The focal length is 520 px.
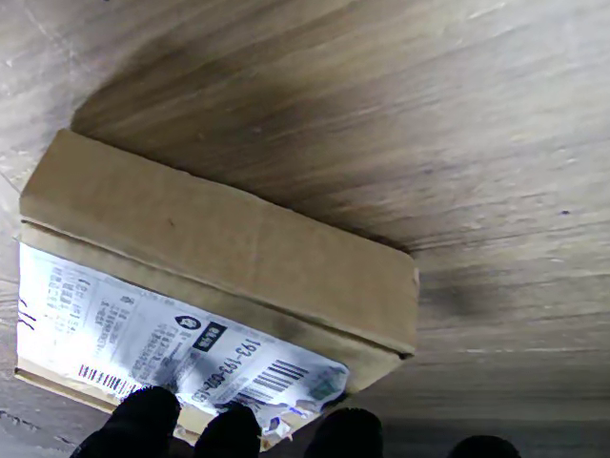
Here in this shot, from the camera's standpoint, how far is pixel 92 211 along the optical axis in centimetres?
10.7

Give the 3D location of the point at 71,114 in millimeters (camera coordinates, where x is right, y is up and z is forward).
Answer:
(-61, 31, 130)

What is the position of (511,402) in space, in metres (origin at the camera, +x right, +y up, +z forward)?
(0.072, -0.063, 0.211)

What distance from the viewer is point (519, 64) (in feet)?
0.381

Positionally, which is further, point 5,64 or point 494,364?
point 494,364

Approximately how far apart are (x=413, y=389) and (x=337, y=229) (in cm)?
9.4

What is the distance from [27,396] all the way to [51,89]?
9.25 inches

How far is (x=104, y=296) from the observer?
0.117 metres

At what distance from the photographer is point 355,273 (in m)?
0.141

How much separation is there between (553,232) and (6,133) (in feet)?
0.486

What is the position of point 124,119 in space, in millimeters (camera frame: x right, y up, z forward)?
(-45, 28, 127)

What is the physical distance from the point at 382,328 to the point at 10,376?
0.243m

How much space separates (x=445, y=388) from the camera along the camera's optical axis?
0.211 meters

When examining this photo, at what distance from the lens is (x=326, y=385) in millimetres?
132

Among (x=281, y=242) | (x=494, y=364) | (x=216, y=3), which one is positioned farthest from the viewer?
(x=494, y=364)

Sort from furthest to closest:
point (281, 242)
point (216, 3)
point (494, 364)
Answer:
1. point (494, 364)
2. point (281, 242)
3. point (216, 3)

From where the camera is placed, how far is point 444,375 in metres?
0.204

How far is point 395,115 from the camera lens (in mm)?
126

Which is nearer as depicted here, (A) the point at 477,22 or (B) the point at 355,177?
(A) the point at 477,22

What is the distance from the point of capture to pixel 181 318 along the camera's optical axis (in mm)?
120

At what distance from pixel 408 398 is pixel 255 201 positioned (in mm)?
120

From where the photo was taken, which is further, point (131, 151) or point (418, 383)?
point (418, 383)

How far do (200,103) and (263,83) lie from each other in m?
0.016
